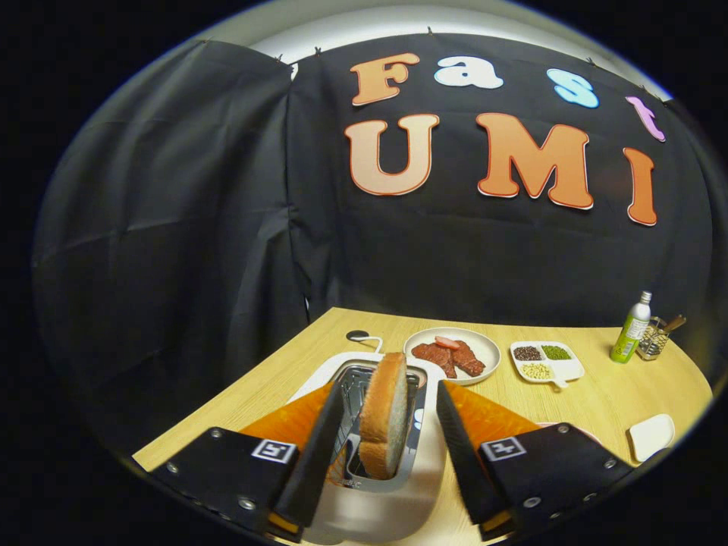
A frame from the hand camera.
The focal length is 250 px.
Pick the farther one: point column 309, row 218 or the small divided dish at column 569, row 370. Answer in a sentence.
Between point column 309, row 218 and the small divided dish at column 569, row 370, the one lying at greater depth is point column 309, row 218.

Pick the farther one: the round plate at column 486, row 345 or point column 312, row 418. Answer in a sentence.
Between the round plate at column 486, row 345 and point column 312, row 418, the one lying at greater depth is the round plate at column 486, row 345.

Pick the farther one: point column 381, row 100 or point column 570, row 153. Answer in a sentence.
Between point column 381, row 100 and point column 570, row 153, the one lying at greater depth is point column 381, row 100.

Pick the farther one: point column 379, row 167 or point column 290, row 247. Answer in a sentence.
Between point column 379, row 167 and point column 290, row 247, the one lying at greater depth is point column 290, row 247.

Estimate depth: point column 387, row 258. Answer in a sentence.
Looking through the camera, point column 387, row 258 is about 84.8 cm away.

